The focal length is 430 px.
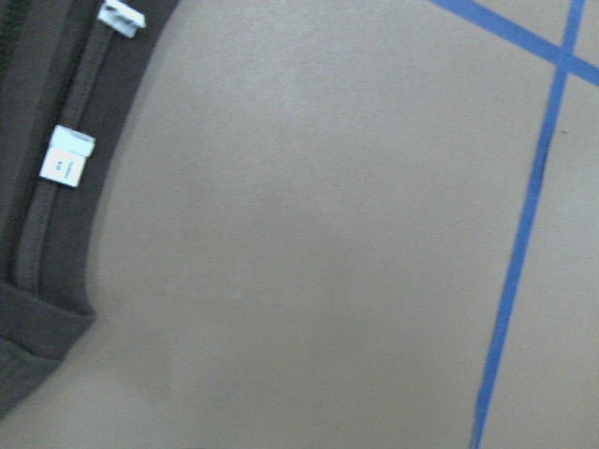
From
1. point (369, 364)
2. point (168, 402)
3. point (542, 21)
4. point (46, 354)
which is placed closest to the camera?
point (46, 354)

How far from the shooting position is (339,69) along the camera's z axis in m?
0.20

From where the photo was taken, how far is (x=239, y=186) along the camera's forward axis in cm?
18.3

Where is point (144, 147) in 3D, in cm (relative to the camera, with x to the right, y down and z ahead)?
(-6.1, -3.0, 16.9)

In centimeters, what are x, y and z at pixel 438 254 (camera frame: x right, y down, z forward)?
(7.0, 1.6, 22.1)

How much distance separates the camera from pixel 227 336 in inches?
7.31

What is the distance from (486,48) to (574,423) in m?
0.23

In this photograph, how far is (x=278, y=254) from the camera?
0.627 feet

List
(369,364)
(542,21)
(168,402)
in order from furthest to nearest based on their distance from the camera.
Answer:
(542,21) > (369,364) > (168,402)

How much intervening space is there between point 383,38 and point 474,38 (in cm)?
5.4

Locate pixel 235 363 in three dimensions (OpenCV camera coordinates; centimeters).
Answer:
(-2.8, 6.1, 18.8)

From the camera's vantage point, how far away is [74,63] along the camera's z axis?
15.5 cm

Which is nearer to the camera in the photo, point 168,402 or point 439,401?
point 168,402

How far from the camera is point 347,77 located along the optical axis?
0.645 ft

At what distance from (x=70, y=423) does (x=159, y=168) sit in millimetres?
104

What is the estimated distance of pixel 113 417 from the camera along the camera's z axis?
172 millimetres

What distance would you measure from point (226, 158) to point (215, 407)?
0.11 m

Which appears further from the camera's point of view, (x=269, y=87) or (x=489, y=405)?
(x=489, y=405)

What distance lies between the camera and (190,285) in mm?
179

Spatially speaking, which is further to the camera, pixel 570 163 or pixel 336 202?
pixel 570 163

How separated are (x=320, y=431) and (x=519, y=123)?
0.19 meters

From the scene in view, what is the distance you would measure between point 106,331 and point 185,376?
37mm

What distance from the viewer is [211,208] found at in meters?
0.18
